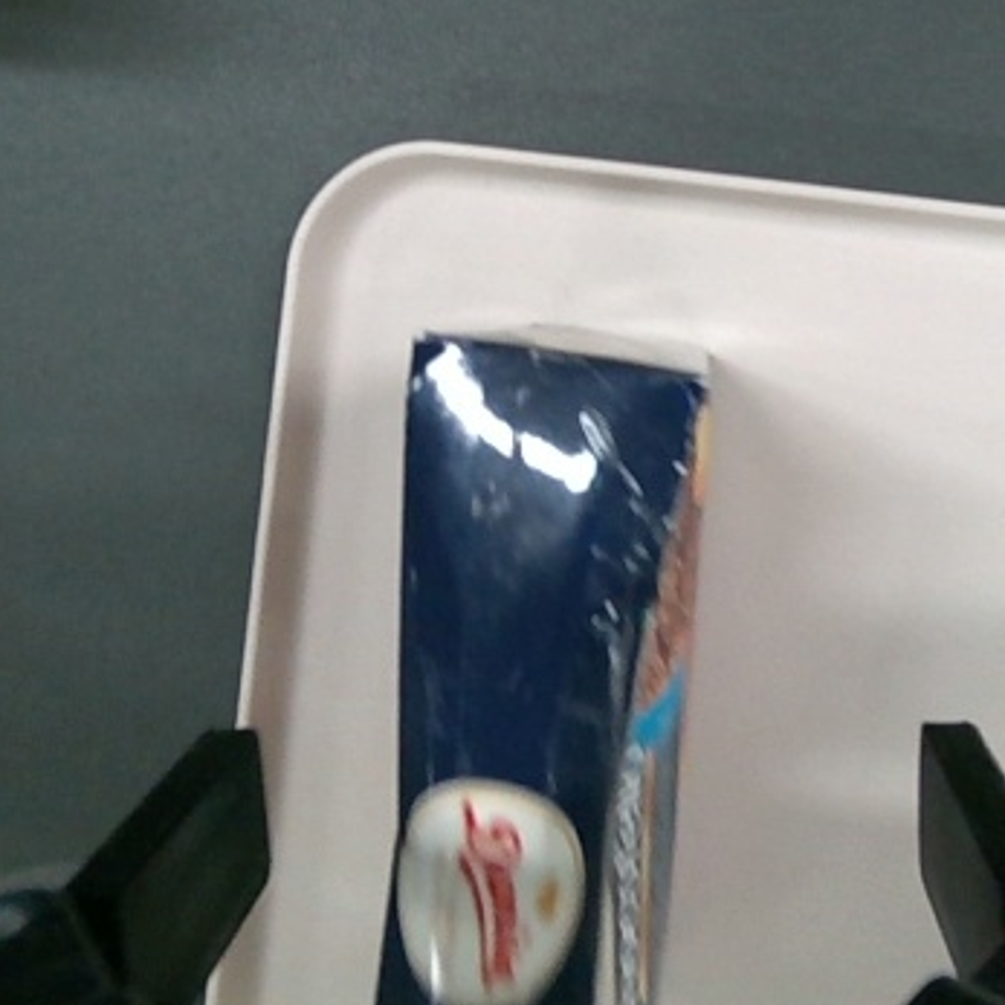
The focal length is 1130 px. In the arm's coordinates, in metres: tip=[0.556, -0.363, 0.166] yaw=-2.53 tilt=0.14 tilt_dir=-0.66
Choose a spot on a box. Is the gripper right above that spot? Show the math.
Box: pixel (548, 702)
Where the gripper would land: (602, 664)
Error right in the image ≈ -0.009 m
Error up in the image ≈ -0.006 m
Image right, in the arm's axes = (cos(yaw), sin(yaw)) = (cos(-2.53), sin(-2.53)) = (-0.819, -0.574)
Image up, in the arm's axes = (-sin(yaw), cos(yaw)) = (0.574, -0.819)
Move = error right * image right + error up * image up = -0.009 * (-0.819, -0.574) + (-0.006) * (0.574, -0.819) = (0.004, 0.010) m
New position = tip + move = (0.556, -0.363) + (0.004, 0.010) = (0.560, -0.353) m
Length of the move = sqrt(0.004^2 + 0.010^2) = 0.011 m
Lined up (within 0.02 m)? 0.011 < 0.02, so yes
